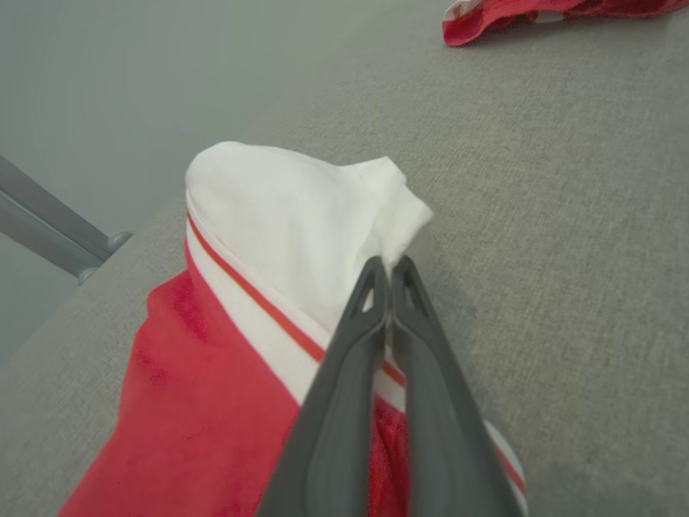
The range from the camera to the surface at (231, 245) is 15 cm.
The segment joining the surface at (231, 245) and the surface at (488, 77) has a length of 21 cm.
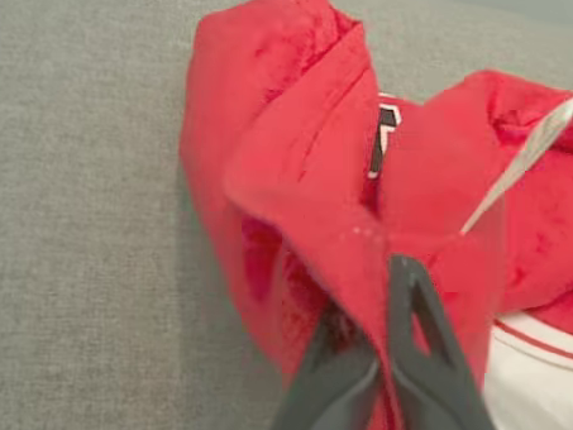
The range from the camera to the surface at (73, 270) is 22 cm.
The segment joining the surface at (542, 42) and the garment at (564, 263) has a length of 25 cm.
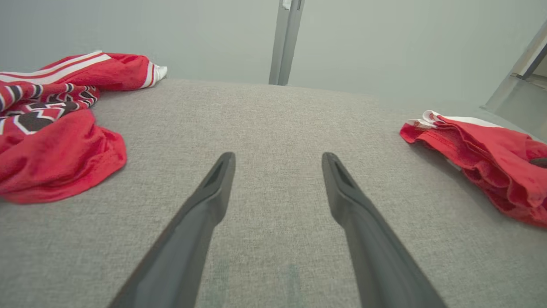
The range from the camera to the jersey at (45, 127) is 17 cm.
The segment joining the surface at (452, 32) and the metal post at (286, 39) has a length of 59 cm.
